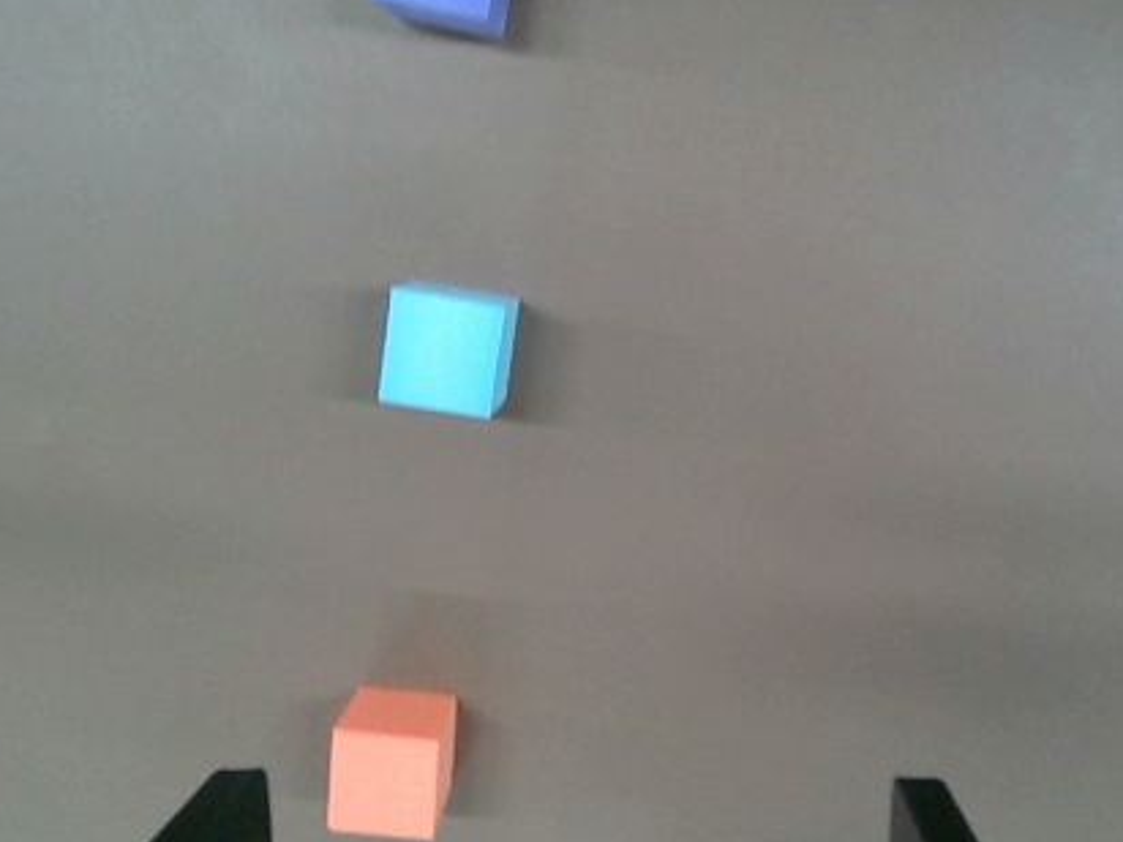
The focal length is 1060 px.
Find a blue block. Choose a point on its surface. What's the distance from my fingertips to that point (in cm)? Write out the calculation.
Where the fingertips would meet: at (591, 799), depth: about 16.4 cm
Blue block: at (451, 336), depth: about 54.5 cm
Ahead = object depth - fingertip depth = 54.5 - 16.4 = 38.1 cm
Right of the fingertips: about -9.7 cm
Down from the fingertips: about -10.1 cm
Total distance = sqrt(ahead^2 + right^2 + down^2) = sqrt(38.1^2 + (-9.7)^2 + (-10.1)^2) = 40.6 cm
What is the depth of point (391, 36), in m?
0.58
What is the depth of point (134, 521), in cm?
62.7
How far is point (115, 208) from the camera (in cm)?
59.3
